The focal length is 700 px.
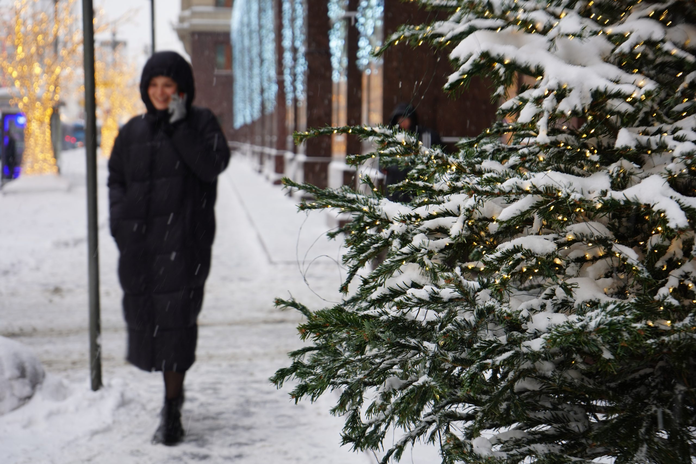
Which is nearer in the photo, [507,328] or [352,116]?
[507,328]

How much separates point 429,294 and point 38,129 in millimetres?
21177

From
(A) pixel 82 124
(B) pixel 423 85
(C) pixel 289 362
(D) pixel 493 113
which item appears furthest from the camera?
(A) pixel 82 124

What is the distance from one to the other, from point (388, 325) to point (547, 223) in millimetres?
476

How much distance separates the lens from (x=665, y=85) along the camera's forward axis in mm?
1634

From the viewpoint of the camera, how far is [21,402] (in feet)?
12.2

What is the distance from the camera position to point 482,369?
5.14 ft

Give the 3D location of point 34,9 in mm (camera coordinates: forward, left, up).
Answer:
(20453, 9220, 6544)

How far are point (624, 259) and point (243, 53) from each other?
140 feet

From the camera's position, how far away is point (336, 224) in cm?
1120

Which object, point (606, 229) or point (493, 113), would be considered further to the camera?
point (493, 113)

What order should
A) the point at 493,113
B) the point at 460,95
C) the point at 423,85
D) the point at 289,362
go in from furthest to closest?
the point at 493,113
the point at 423,85
the point at 289,362
the point at 460,95

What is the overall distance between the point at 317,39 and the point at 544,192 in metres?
14.0

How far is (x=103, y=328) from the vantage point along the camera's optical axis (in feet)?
20.2

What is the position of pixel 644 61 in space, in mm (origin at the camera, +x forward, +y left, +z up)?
(1627, -693, 398)

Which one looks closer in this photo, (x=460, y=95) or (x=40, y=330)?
(x=460, y=95)

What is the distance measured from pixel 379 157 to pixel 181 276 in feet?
6.24

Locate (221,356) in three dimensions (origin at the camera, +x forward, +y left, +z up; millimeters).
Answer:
(5277, 957, -945)

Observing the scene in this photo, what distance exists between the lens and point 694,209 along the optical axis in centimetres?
143

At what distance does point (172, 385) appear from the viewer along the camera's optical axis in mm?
3619

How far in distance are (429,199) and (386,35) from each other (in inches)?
228

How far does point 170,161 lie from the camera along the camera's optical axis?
3.62 meters

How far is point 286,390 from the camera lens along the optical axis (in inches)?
177
